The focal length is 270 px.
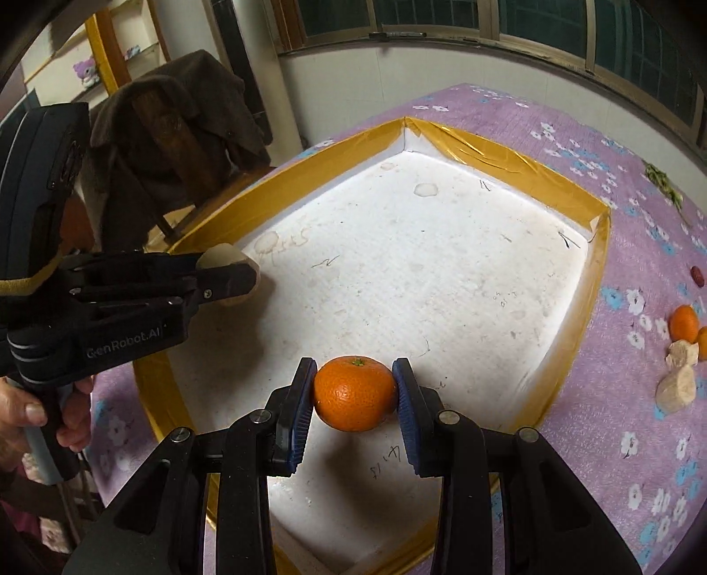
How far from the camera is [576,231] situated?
0.555 ft

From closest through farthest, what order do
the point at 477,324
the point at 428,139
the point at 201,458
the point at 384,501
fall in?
the point at 201,458
the point at 384,501
the point at 477,324
the point at 428,139

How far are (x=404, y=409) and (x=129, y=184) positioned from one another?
0.837m

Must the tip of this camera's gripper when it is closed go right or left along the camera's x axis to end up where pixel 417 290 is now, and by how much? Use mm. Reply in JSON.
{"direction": "right", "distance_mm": 39}

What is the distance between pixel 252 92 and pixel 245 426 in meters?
1.759

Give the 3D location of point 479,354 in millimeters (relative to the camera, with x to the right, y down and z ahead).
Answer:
(69, 32, 133)

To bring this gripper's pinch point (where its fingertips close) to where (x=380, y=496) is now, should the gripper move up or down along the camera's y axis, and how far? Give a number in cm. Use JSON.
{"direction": "down", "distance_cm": 5.7}

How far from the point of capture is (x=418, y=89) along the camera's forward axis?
103.9 cm

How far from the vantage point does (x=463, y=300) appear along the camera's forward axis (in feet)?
0.505

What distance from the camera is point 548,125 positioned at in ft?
0.954

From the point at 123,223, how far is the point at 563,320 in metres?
0.905

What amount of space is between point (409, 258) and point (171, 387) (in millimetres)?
172

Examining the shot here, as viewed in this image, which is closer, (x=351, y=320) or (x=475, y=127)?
(x=351, y=320)

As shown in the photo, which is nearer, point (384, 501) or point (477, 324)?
point (384, 501)

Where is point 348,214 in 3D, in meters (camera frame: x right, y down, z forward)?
(-0.002, -0.065, 0.212)

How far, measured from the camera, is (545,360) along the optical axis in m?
0.121

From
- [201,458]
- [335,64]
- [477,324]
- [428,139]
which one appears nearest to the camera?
[201,458]

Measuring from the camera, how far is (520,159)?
0.179 m

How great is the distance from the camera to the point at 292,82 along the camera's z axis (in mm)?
1444

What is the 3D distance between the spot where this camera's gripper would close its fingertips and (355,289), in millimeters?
57

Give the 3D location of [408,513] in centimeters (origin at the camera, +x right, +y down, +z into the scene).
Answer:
(2.6, 10.0, 9.3)

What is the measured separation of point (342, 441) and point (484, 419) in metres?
0.071

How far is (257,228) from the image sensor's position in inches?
8.19

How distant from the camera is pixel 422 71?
944 millimetres

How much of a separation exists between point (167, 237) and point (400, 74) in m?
1.287

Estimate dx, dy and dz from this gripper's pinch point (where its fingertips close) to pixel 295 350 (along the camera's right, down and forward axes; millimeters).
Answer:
(-33, -5, 22)

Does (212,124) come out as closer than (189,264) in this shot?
No
